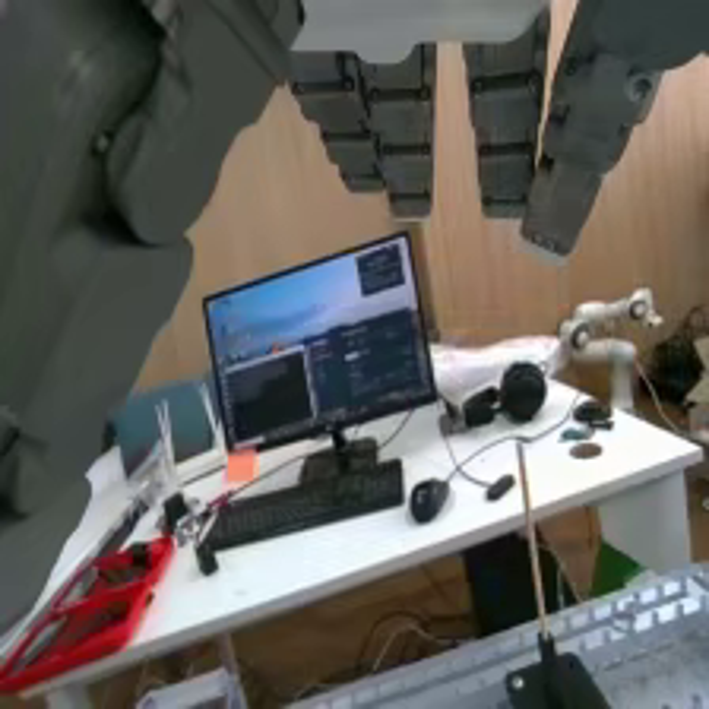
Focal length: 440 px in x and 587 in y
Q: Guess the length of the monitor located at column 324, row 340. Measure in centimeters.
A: 53.4 centimeters
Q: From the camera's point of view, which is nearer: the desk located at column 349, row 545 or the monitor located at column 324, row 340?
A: the desk
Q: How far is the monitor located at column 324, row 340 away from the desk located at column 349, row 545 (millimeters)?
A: 416 millimeters
